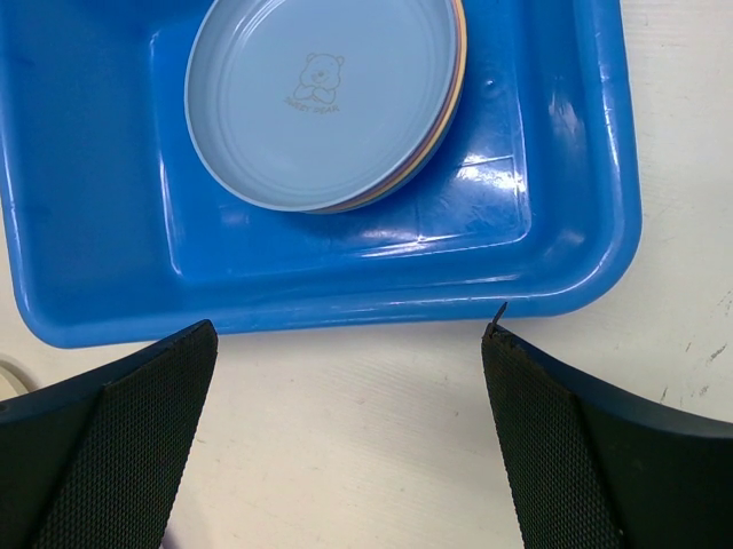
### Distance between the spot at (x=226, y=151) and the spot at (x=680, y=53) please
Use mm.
316

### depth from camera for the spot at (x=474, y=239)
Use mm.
331

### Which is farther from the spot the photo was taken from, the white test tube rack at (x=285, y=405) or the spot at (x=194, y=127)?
Can't see any white test tube rack.

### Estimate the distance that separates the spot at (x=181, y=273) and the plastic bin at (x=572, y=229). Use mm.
334

